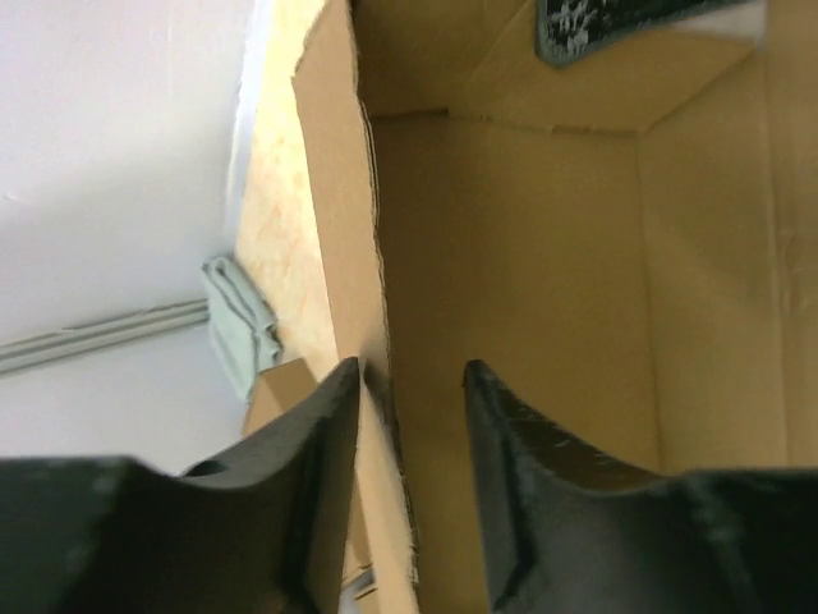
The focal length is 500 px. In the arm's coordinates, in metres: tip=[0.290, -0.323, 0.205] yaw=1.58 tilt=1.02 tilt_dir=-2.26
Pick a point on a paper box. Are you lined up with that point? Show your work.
Paper box: at (537, 321)
Spot straight below the gripper: (418, 372)
Gap right in the picture ≈ -0.017 m, ignoring height (the point only appears right of the landing spot because of the viewpoint)
Gap up in the picture ≈ -0.004 m
Picture right, in the arm's axes = (cos(yaw), sin(yaw)) = (cos(1.58), sin(1.58)) = (-0.009, 1.000)
Picture up, in the arm's axes = (-sin(yaw), cos(yaw)) = (-1.000, -0.009)
Move = gap right * picture right + gap up * picture up = -0.017 * (-0.009, 1.000) + (-0.004) * (-1.000, -0.009) = (0.004, -0.017) m
Target = tip + move = (0.290, -0.323) + (0.004, -0.017) = (0.294, -0.340) m
Length of the move = sqrt(0.004^2 + (-0.017)^2) = 0.017 m
Lined up (within 0.02 m)? 0.017 < 0.02, so yes
